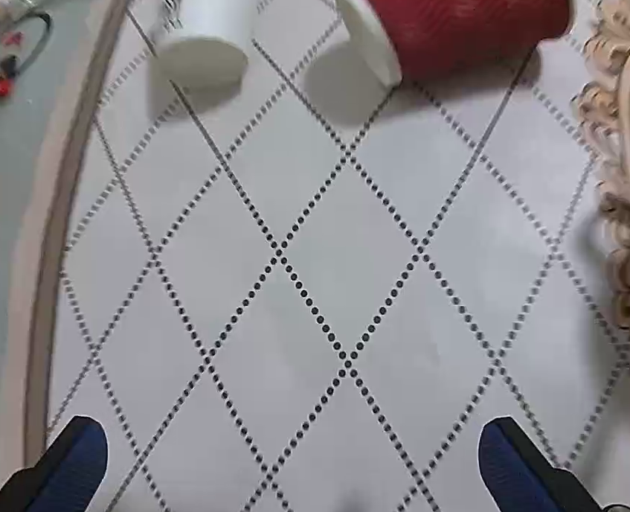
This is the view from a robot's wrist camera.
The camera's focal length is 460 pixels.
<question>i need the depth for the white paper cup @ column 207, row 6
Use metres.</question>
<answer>0.216 metres</answer>
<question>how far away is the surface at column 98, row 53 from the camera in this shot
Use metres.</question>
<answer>0.296 metres</answer>
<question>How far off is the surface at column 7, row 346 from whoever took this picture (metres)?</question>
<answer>0.233 metres</answer>
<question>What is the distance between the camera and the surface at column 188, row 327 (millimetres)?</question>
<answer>217 millimetres</answer>
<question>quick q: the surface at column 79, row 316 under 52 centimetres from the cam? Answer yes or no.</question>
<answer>yes</answer>
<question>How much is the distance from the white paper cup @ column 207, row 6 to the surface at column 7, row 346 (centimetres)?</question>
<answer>23.2 centimetres</answer>
